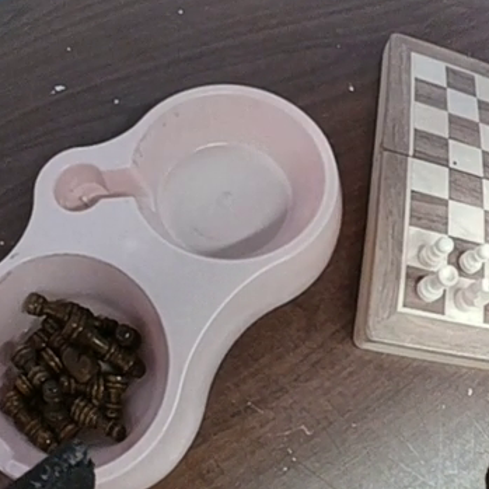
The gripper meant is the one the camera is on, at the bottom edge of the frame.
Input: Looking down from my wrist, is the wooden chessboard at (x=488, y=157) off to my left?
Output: no
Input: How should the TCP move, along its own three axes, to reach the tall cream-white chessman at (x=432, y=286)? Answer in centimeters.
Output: 9.0 cm right, 6.6 cm down, 18.9 cm forward
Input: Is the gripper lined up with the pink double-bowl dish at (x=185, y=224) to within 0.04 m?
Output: no
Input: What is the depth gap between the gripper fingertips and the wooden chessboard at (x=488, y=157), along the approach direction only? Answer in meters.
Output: around 0.292 m
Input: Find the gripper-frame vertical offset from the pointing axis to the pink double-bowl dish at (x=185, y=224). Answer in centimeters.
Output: 3.8 cm down
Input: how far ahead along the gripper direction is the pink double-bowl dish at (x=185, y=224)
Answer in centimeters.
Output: around 22.2 cm
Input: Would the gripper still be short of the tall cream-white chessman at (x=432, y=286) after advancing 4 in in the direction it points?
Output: yes
